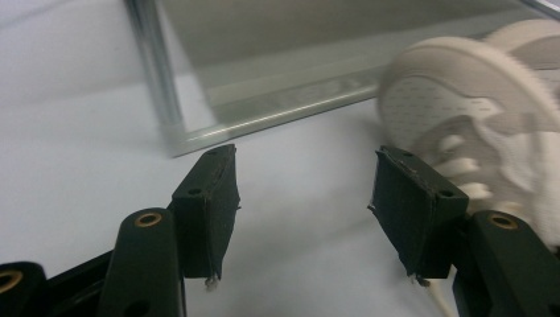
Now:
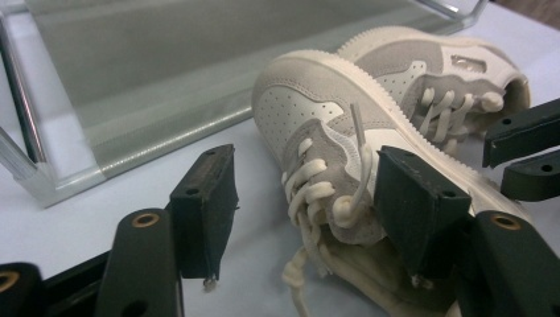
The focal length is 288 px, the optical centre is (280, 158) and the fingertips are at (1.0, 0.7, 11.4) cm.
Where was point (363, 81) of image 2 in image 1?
[522, 77]
